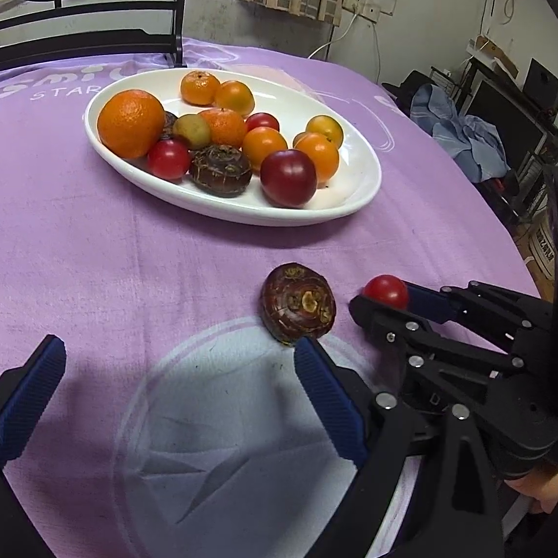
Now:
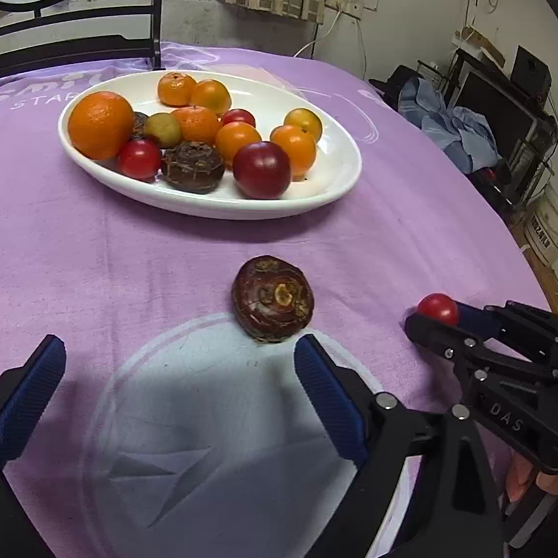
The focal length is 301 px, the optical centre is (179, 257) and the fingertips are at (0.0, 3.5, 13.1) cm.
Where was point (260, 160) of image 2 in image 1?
[288, 168]
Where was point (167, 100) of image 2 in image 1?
[191, 99]
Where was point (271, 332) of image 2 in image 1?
[297, 337]
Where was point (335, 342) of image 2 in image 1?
[350, 347]
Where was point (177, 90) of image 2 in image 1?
[201, 90]
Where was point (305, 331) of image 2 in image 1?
[325, 336]
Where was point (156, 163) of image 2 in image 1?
[185, 165]
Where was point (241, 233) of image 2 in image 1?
[266, 239]
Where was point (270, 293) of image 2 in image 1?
[298, 300]
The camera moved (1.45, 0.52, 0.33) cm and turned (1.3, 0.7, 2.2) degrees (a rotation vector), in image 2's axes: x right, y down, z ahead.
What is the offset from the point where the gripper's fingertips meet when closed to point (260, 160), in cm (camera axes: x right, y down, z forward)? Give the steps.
Match in image 1: (288, 168)
Lens distortion: too large to triangulate
Depth ≈ 16.9 cm
Right of the camera ≈ 4.9 cm
Down from the camera ≈ -5.8 cm
From the fingertips = (right, down, depth) − fingertips = (4.9, -5.8, 16.9) − (0.0, 3.5, 13.1) = (4.9, -9.3, 3.8) cm
Between the fingers? no
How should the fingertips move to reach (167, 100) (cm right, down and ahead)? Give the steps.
Match in image 1: (191, 99)
Lens distortion: too large to triangulate
Depth ≈ 28.2 cm
Right of the camera ≈ -1.2 cm
Down from the camera ≈ -16.3 cm
From the fingertips = (right, down, depth) − fingertips = (-1.2, -16.3, 28.2) − (0.0, 3.5, 13.1) = (-1.2, -19.8, 15.1) cm
Between the fingers? no
